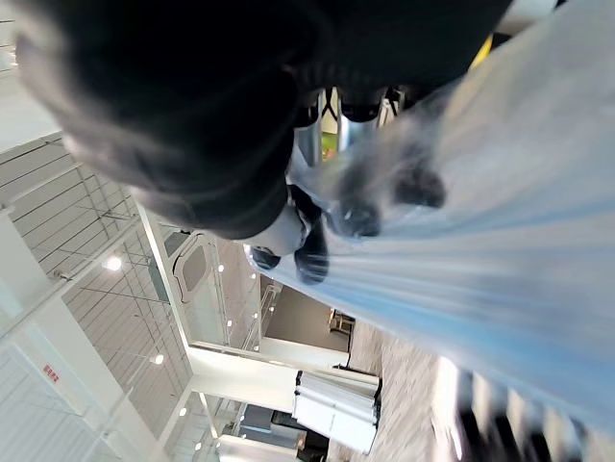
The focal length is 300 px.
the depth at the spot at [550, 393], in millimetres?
around 77mm
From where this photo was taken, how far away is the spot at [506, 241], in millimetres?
around 102mm
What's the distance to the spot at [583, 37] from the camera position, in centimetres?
around 9.5cm
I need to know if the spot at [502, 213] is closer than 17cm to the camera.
yes
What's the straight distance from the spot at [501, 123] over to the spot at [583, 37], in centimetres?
around 4.9cm
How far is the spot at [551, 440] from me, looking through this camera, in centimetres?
around 11.2cm
